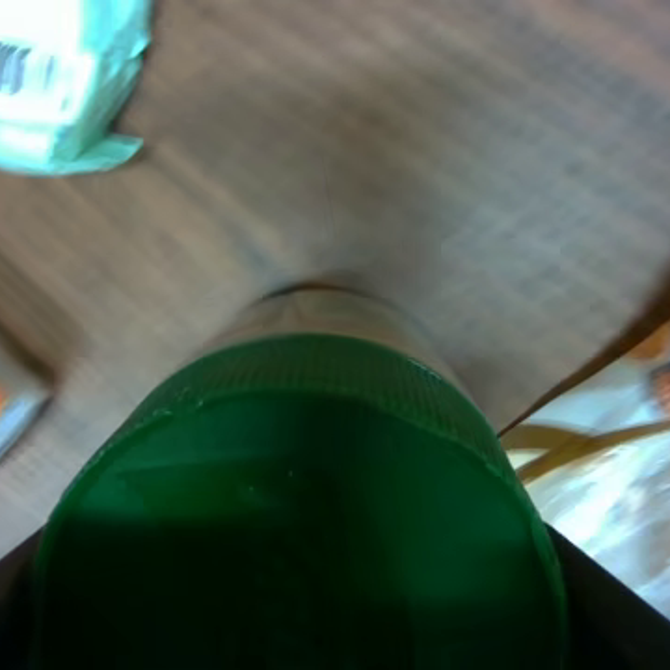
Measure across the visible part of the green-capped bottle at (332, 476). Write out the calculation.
Actual size ≈ 4.8 cm
Endpoints: (77, 476), (514, 476)
Size in the image = 514 - 77 = 437 px
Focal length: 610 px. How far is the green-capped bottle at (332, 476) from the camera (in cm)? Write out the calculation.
Depth = focal length · actual size / size in the image = 610 · 4.8 / 437 = 6.7 cm
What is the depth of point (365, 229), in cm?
14.4
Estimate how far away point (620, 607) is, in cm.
7.1
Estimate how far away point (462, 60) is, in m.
0.136
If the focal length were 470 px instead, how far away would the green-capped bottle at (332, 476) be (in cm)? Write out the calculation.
Depth = focal length · actual size / size in the image = 470 · 4.8 / 437 = 5.2 cm
